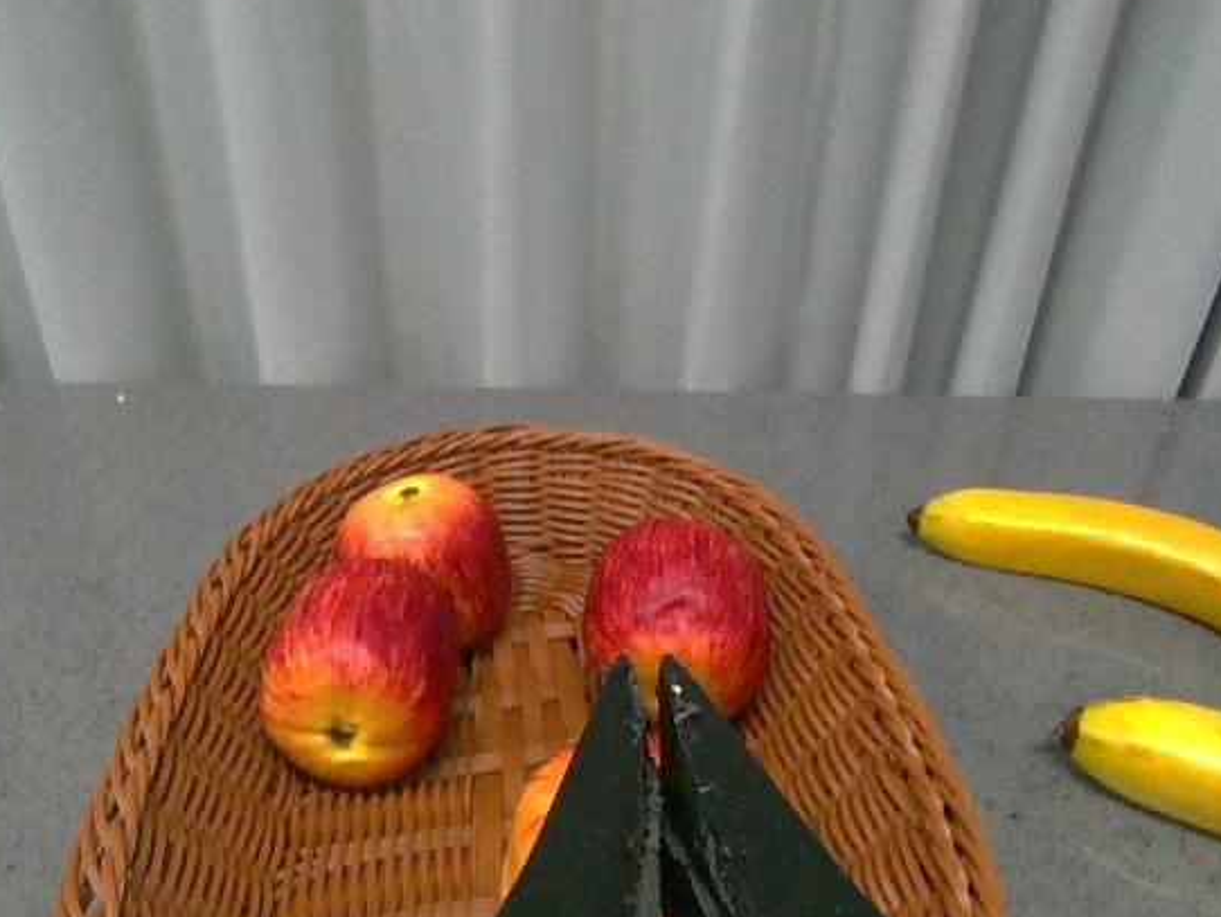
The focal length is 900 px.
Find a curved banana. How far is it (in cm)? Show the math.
Location: (1190, 762)
Edge pixels: (1158, 809), (1184, 705)
Size in the image = √((1184 - 1158)² + (809 - 705)²) = 107 px
True size ≈ 3.8 cm
Depth = focal length × true size / size in the image = 900 × 3.8 / 107 = 32.0 cm
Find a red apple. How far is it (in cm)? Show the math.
Location: (674, 586)
Edge pixels: (584, 619), (769, 619)
Size in the image = 769 - 584 = 185 px
True size ≈ 6.5 cm
Depth = focal length × true size / size in the image = 900 × 6.5 / 185 = 31.6 cm
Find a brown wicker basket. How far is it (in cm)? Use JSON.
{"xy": [224, 884], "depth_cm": 26.3}
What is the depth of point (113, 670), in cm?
38.5
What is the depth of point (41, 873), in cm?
30.0
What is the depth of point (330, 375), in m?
0.649
